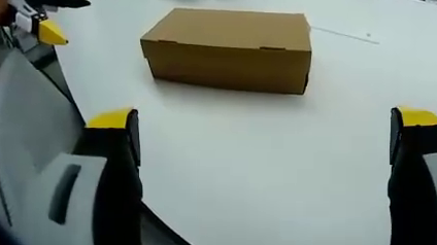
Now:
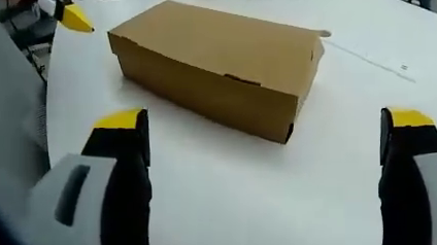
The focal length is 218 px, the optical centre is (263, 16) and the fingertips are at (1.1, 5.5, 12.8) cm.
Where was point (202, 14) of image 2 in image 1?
[209, 14]
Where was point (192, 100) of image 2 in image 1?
[218, 79]
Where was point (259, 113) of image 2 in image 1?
[282, 72]
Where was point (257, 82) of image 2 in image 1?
[282, 48]
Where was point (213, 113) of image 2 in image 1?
[238, 85]
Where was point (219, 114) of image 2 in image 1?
[242, 84]
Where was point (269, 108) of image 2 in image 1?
[289, 66]
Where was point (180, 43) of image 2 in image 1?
[211, 36]
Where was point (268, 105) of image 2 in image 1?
[289, 64]
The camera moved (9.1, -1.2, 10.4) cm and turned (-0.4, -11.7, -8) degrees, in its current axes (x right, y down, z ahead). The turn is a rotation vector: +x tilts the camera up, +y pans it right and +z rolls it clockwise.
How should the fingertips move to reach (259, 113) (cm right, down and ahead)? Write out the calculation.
In image 1: (282, 72)
Lens distortion: small
With the camera's turn undone = (282, 72) rotated by (0.4, 11.7, 8) degrees = (320, 78)
Disparity in x = 320 - 259 = 61 px
Pixels from centre = 320 - 263 = 57 px
Depth = (focal length · move right - pixels from centre · move ahead) / disparity = (218 · 9.1 - 57 · 10.4) / 61 = (1983.8 - 592.8) / 61 = 1391 / 61 = 22.8 cm
Right of the camera ≈ -0.5 cm
Down from the camera ≈ 10.9 cm
From the fingertips = (right, down, depth) - fingertips = (-0.5, 10.9, 22.8) - (1.1, 5.5, 12.8) = (-1.6, 5.4, 10.0) cm
Is that point where the fingertips would close? no
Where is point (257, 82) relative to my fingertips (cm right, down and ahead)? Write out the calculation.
In image 1: (282, 48)
Lens distortion: small
With the camera's turn undone = (282, 48) rotated by (0.4, 11.7, 8) degrees = (323, 53)
Disparity in x = 323 - 257 = 66 px
Pixels from centre = 323 - 263 = 60 px
Depth = (focal length · move right - pixels from centre · move ahead) / disparity = (218 · 9.1 - 60 · 10.4) / 66 = (1983.8 - 624) / 66 = 1359.8 / 66 = 20.6 cm
Right of the camera ≈ -0.6 cm
Down from the camera ≈ 6.5 cm
From the fingertips = (right, down, depth) - fingertips = (-0.6, 6.5, 20.6) - (1.1, 5.5, 12.8) = (-1.7, 1.0, 7.8) cm
Is that point where the fingertips would close? no
